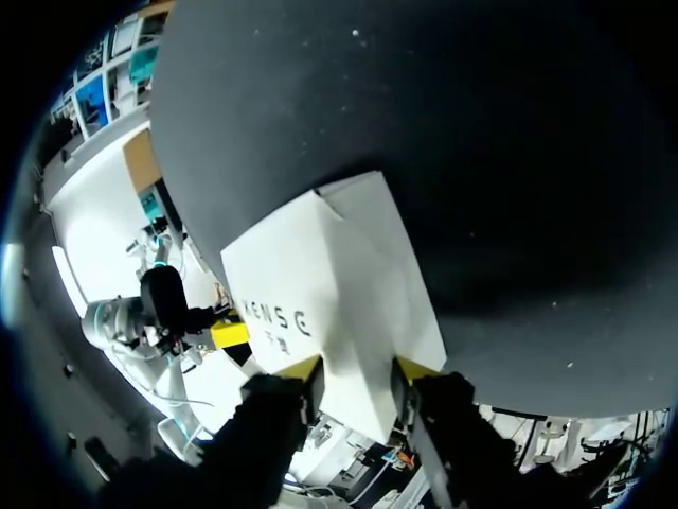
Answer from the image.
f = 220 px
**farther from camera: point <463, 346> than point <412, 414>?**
Yes

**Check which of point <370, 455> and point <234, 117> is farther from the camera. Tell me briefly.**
From the camera's viewpoint, the farther of point <370, 455> and point <234, 117> is point <370, 455>.

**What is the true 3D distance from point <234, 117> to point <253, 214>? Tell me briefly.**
The estimated distance from point <253, 214> to point <234, 117> is 10.1 centimetres.

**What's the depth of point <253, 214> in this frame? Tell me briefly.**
Point <253, 214> appears at a camera distance of 20.2 centimetres.

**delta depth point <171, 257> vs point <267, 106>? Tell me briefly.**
The depth of point <171, 257> exceeds that of point <267, 106> by 204.6 centimetres.

